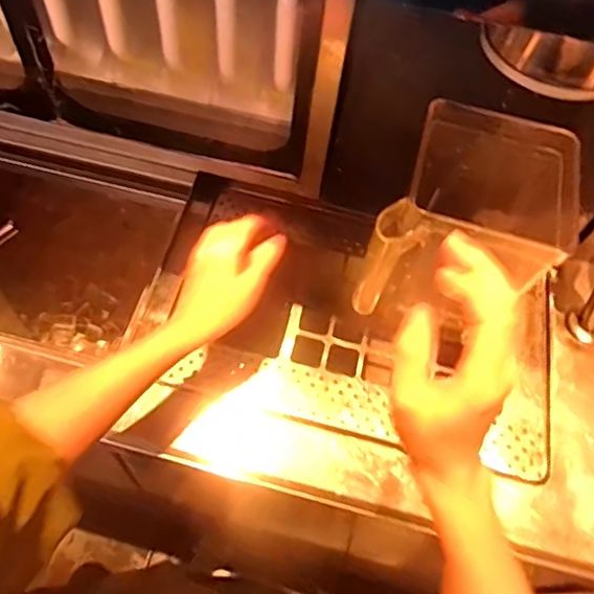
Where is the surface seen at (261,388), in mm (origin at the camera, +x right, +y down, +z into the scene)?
(-38, 95, 653)

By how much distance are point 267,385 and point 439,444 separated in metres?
0.35

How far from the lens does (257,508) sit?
594mm

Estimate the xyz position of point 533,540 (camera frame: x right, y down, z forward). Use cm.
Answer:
(22.8, 23.1, 61.0)

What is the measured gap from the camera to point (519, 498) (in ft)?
2.05

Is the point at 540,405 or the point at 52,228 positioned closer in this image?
the point at 540,405

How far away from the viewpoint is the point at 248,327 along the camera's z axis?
676 mm

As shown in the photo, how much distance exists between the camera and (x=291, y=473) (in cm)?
62.1

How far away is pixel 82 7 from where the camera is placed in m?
0.60

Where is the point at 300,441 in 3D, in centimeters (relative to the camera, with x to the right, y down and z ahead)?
(0.3, 14.6, 63.3)

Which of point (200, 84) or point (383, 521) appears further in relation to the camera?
point (200, 84)

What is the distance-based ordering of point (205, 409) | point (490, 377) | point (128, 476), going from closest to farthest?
point (490, 377)
point (128, 476)
point (205, 409)

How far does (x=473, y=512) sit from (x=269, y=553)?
0.27m

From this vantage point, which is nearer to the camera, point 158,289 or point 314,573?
point 314,573

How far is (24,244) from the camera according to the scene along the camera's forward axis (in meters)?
1.10

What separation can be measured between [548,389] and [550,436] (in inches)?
2.05

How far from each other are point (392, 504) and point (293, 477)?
9.9cm

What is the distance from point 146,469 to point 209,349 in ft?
0.45

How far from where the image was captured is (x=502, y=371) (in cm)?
31.3

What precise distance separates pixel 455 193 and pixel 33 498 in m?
0.49

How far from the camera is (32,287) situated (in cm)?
111.0

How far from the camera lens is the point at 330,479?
0.62 m

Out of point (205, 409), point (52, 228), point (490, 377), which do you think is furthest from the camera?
point (52, 228)
